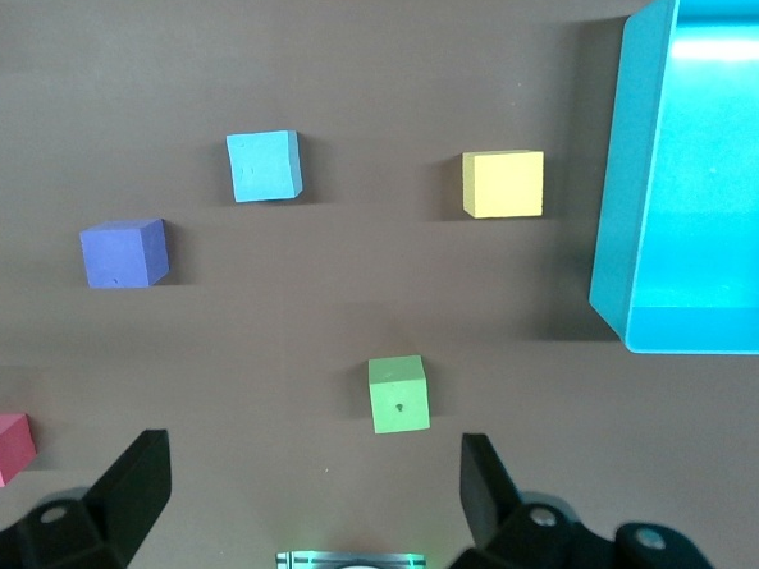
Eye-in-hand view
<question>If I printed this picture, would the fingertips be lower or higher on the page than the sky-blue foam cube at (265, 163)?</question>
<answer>lower</answer>
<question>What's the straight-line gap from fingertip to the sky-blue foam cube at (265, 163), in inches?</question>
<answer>13.7</answer>
